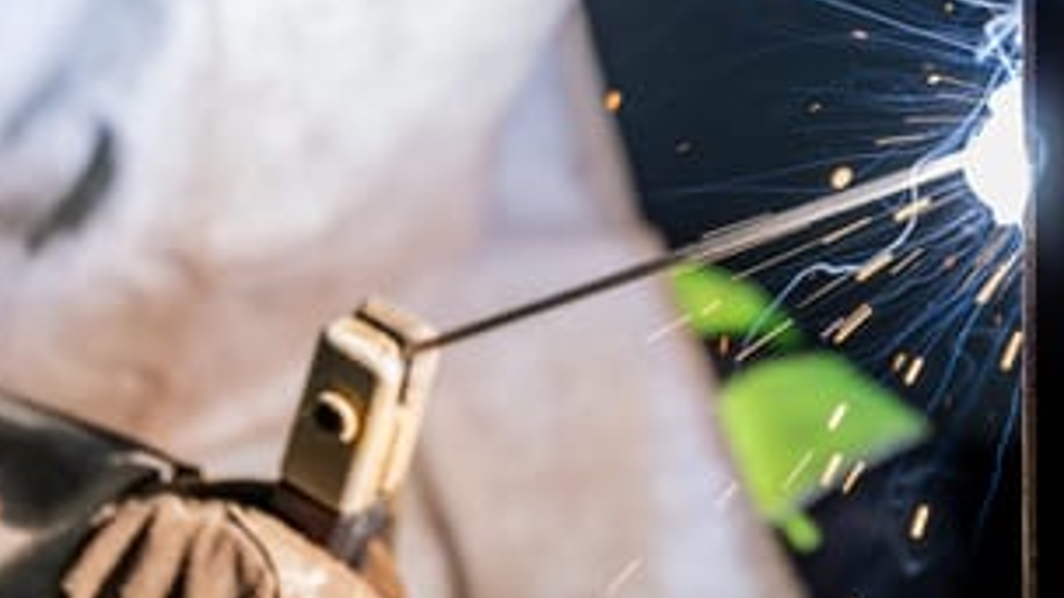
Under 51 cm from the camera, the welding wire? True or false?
false
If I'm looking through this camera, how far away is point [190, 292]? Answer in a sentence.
That's 123 cm.
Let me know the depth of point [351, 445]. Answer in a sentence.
I'd estimate 100 cm.
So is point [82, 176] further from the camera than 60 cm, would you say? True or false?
true
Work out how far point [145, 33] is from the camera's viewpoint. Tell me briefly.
Approximately 123 cm.
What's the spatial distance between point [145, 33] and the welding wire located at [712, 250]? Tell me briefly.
Just about 35 cm.
